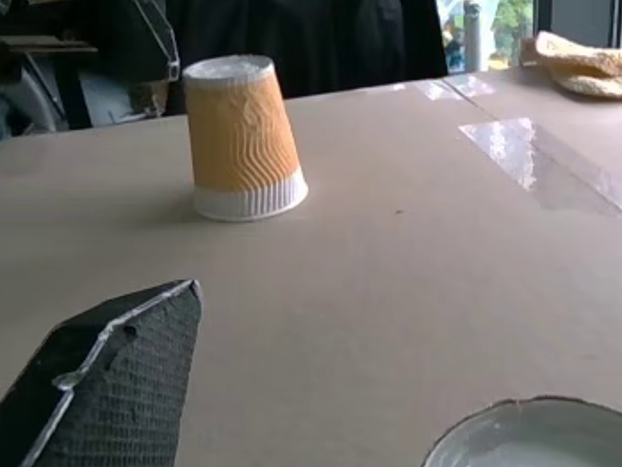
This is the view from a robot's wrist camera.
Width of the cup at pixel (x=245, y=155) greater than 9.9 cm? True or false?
false
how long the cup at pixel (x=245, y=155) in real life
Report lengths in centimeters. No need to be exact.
10
